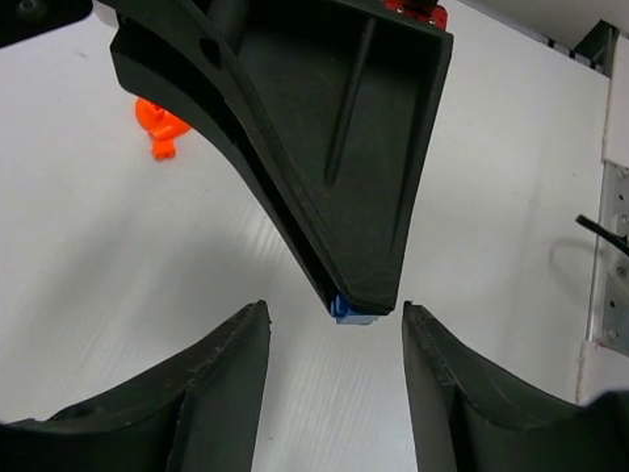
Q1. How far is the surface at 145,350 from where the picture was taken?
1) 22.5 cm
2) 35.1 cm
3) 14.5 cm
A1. 2

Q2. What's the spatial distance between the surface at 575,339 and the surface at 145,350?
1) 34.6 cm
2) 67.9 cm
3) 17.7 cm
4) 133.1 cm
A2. 1

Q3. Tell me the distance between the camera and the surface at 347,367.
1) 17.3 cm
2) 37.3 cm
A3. 2

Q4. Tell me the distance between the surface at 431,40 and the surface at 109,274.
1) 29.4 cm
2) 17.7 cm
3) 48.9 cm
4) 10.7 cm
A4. 1

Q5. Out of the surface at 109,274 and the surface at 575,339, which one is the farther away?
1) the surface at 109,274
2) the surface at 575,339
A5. 2

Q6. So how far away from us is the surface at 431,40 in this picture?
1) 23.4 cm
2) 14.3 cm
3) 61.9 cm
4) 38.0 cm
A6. 2

